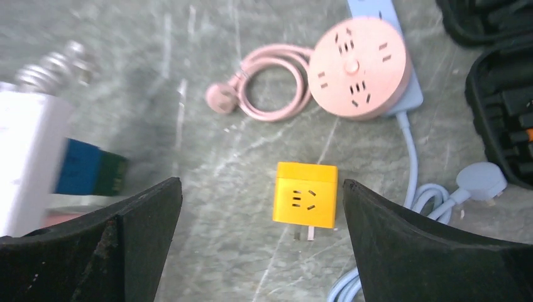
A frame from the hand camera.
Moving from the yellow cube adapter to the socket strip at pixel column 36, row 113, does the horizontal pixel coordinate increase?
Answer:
no
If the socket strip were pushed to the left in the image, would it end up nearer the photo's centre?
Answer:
no
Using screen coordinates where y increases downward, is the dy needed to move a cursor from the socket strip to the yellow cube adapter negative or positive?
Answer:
positive
